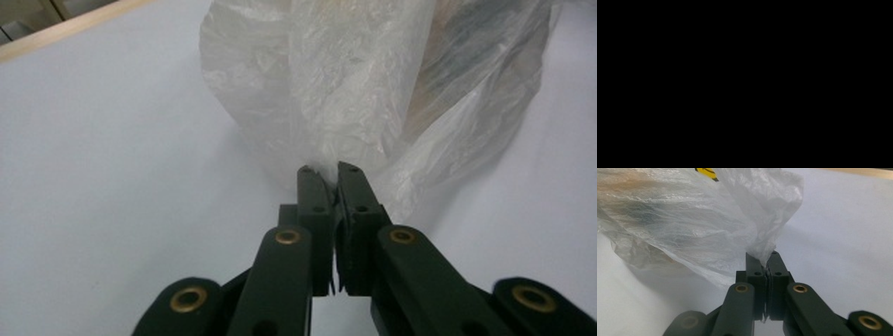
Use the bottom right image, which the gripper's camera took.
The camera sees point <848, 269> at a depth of 19.8 cm.
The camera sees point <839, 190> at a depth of 28.7 cm.
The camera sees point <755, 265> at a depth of 9.3 cm.
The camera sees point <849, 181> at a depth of 29.7 cm.
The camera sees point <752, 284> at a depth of 8.2 cm.
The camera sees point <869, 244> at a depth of 21.4 cm.
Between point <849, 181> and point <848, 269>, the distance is 19.3 cm.
